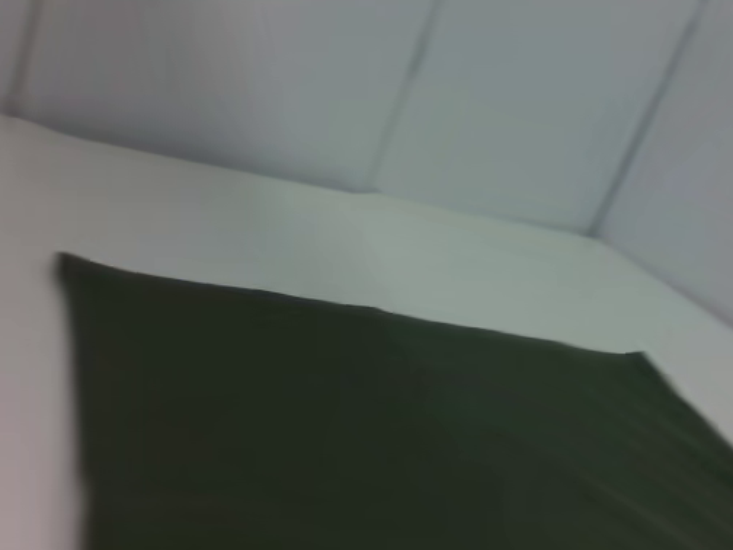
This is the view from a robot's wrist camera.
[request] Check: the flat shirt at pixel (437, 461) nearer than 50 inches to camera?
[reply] yes
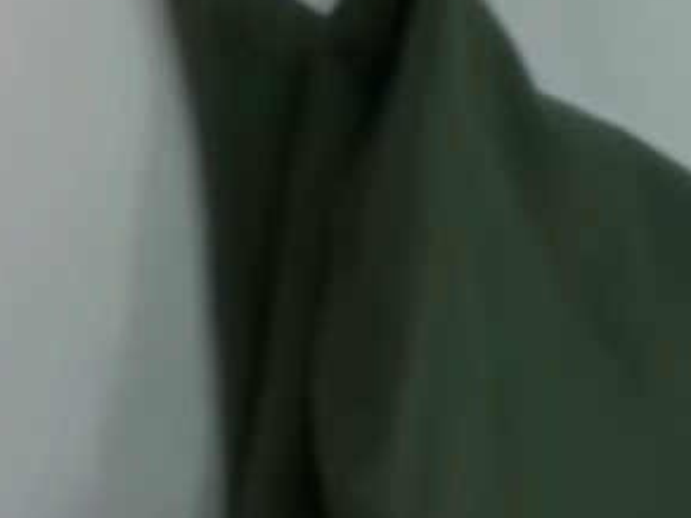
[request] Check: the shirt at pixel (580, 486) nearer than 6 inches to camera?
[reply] no
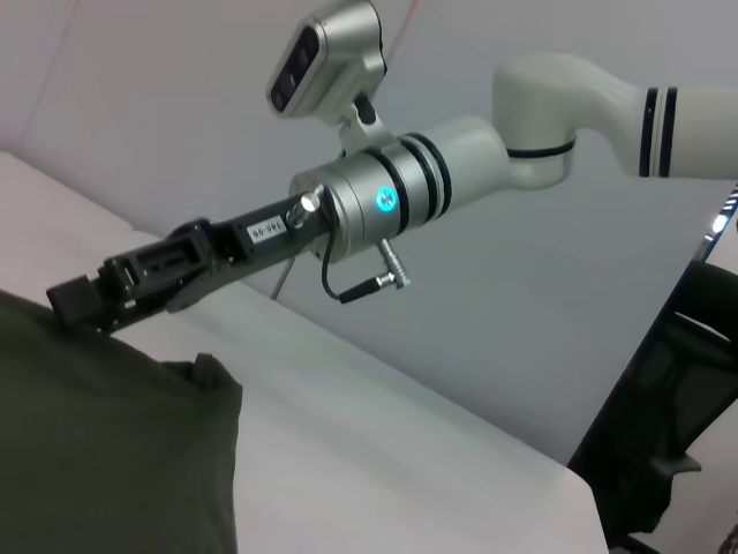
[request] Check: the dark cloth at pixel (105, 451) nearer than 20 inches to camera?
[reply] yes
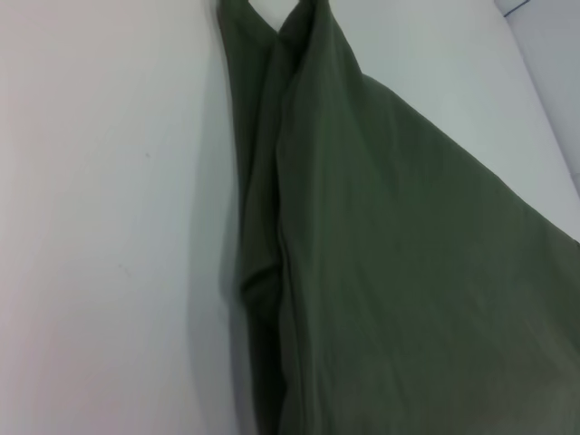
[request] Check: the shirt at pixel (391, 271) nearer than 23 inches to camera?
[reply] yes
